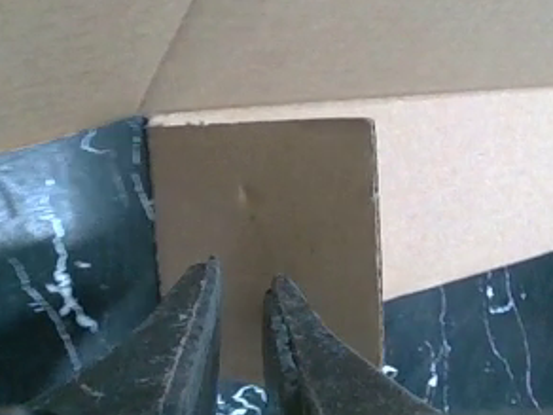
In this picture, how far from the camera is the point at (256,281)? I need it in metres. 0.150m
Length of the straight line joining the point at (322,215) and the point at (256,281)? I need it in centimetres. 2.1cm
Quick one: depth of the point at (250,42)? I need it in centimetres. 15.9cm
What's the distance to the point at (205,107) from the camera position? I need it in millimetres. 178mm
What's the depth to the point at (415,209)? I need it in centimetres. 23.1cm
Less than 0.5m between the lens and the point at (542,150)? yes
